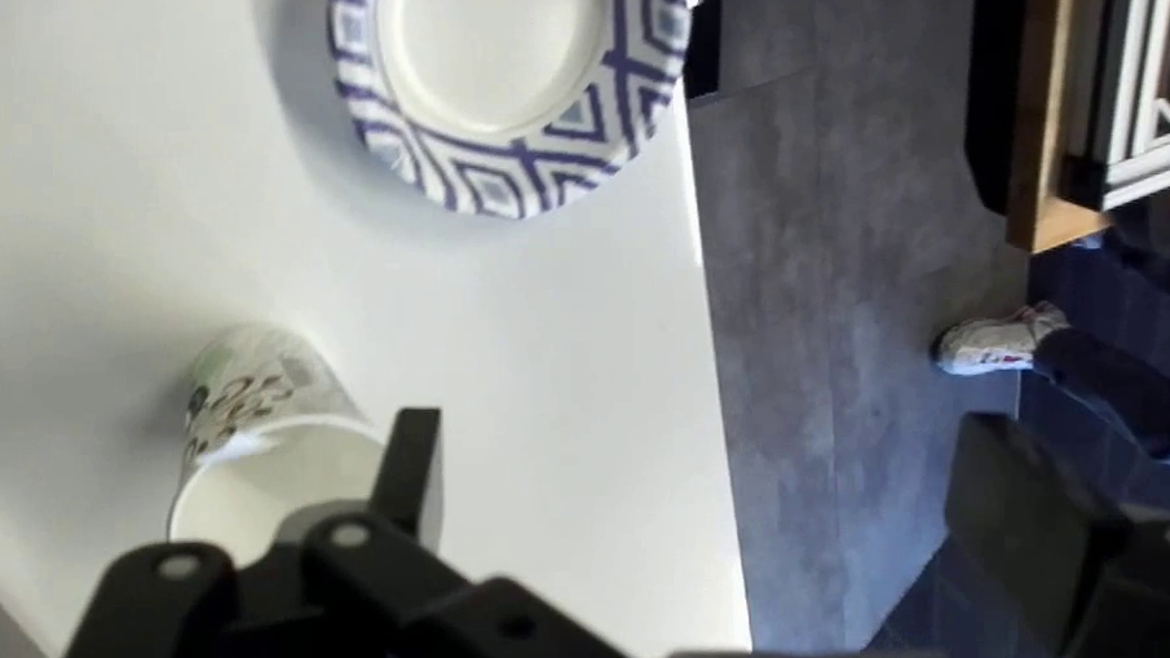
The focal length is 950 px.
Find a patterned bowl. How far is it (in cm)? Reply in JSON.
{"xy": [511, 16], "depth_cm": 40.5}
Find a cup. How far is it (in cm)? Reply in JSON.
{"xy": [281, 455], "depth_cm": 44.0}
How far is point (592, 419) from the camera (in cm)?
51.5
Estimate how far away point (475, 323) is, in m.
0.465
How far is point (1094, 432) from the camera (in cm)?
201.6
